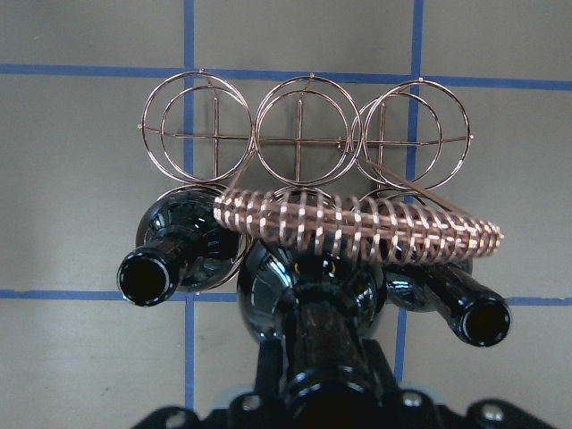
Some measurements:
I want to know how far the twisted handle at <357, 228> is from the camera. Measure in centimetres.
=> 12.1
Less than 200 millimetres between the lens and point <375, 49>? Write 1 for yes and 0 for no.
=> 0
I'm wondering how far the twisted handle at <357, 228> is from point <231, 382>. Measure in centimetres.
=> 40.5
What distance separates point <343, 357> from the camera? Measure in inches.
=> 4.8
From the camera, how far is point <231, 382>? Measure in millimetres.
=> 469
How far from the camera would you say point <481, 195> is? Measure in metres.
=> 0.451
